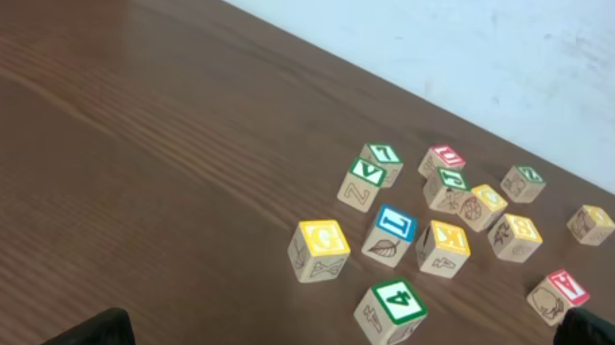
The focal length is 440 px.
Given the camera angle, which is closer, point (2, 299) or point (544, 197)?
point (2, 299)

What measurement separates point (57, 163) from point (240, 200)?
0.129 m

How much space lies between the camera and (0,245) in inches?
10.25

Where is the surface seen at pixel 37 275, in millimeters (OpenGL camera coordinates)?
(-149, -57, -252)

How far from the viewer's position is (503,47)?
0.537 m

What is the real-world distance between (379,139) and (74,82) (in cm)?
29.7

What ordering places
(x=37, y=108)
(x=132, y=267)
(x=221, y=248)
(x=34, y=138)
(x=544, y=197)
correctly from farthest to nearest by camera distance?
1. (x=544, y=197)
2. (x=37, y=108)
3. (x=34, y=138)
4. (x=221, y=248)
5. (x=132, y=267)

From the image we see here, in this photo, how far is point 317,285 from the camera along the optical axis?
0.302 m

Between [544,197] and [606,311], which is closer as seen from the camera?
[606,311]

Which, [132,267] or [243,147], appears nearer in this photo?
[132,267]

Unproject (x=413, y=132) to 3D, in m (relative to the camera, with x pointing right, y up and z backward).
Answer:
(0.127, 0.047, -0.516)

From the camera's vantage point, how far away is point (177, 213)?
31.6 cm

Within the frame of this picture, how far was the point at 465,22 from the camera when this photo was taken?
0.540 metres

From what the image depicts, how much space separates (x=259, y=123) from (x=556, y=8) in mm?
374

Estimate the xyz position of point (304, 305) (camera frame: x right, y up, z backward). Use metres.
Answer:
(-0.002, -0.087, -0.287)

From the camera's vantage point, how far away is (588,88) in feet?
1.705

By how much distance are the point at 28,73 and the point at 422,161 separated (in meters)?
0.367

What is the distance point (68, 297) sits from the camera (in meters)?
0.248

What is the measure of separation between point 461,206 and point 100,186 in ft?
1.003

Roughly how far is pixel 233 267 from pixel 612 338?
246 mm

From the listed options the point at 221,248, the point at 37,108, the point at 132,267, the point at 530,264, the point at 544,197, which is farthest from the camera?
the point at 544,197

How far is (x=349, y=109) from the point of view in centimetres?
51.3

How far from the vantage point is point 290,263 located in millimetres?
311
